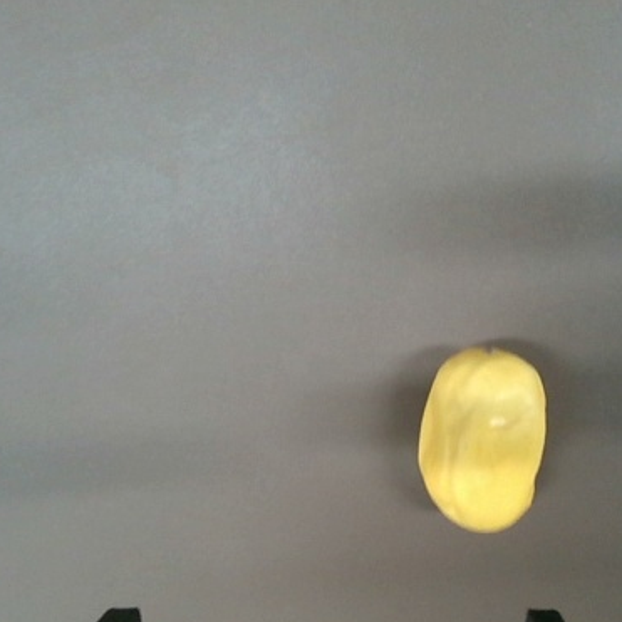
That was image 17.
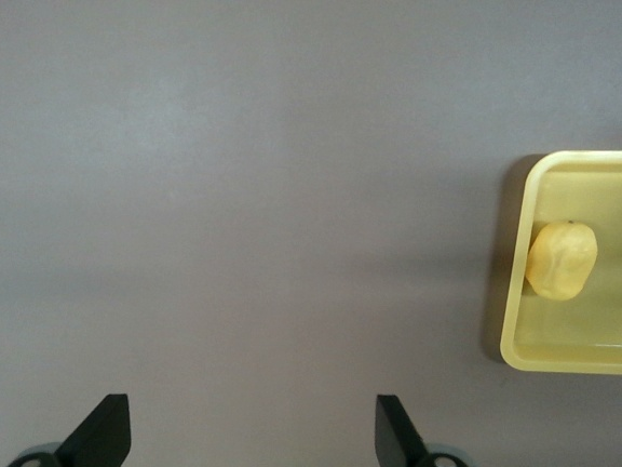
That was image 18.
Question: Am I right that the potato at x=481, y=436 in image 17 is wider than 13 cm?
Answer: no

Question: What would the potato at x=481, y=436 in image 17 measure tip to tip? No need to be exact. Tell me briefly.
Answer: I'd put the potato at x=481, y=436 in image 17 at 9 cm.

